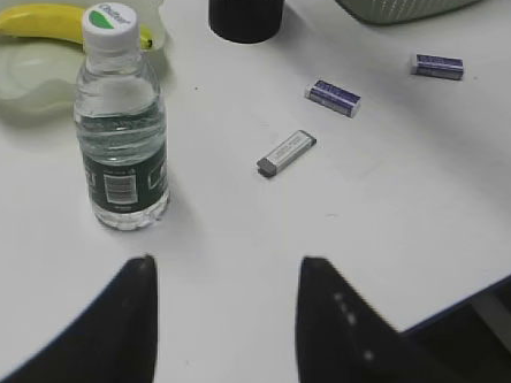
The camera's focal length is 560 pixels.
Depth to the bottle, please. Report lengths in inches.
Roughly 13.3 inches
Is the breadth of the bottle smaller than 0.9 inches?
No
